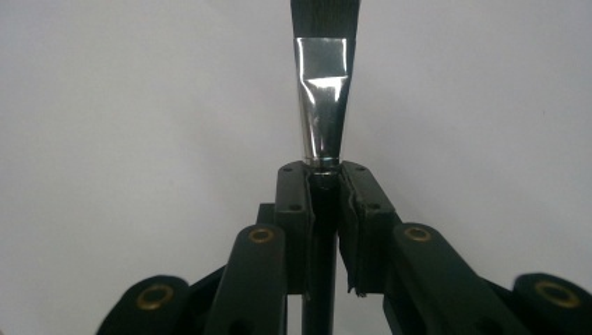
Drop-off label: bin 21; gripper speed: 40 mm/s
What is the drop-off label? Bin 21
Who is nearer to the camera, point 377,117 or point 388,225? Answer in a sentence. For point 377,117 versus point 388,225, closer to the camera is point 388,225.
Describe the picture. A black two-fingered gripper holds a flat paint brush with a shiny metal ferrule upright against a plain pale grey background.
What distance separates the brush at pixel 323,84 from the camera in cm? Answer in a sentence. The brush at pixel 323,84 appears at a camera distance of 7.5 cm.
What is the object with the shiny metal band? A flat paint brush
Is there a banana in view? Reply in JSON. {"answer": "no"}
